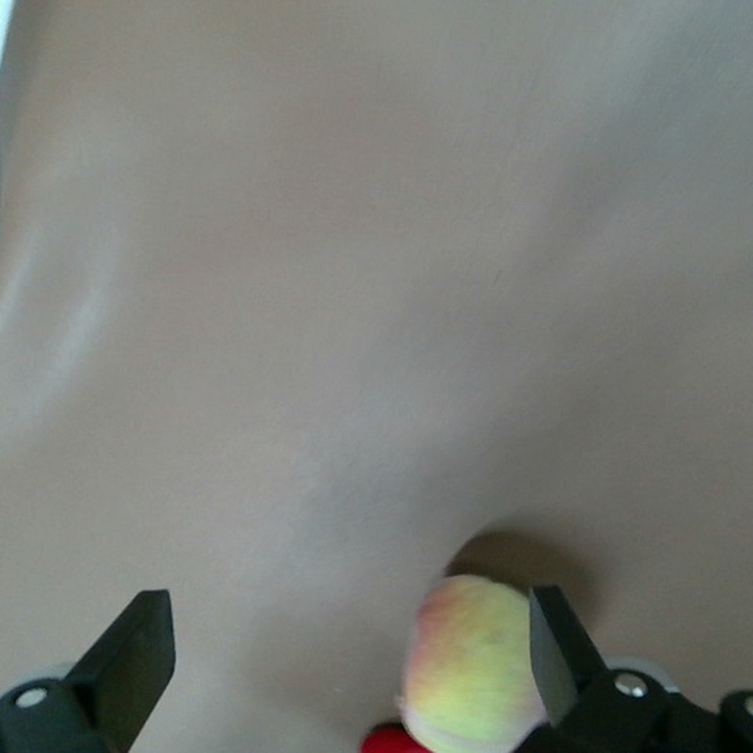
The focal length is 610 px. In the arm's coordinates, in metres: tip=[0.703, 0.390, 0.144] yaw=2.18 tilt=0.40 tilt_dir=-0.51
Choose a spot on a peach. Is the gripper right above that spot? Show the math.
Peach: pixel (471, 698)
Going straight down, the gripper lands at: (473, 422)
Offset right in the picture ≈ 0.015 m
Offset up in the picture ≈ -0.106 m
Picture right, in the arm's axes = (cos(yaw), sin(yaw)) = (cos(2.18), sin(2.18)) = (-0.572, 0.820)
Picture up, in the arm's axes = (-sin(yaw), cos(yaw)) = (-0.820, -0.572)
Move = offset right × picture right + offset up × picture up = 0.015 × (-0.572, 0.820) + (-0.106) × (-0.820, -0.572) = (0.078, 0.073) m
Target = tip + move = (0.703, 0.390) + (0.078, 0.073) = (0.781, 0.463) m
Distance to move = √(0.078² + 0.073²) = 0.107 m
Lined up (within 0.02 m)? 0.107 ≥ 0.02, so no
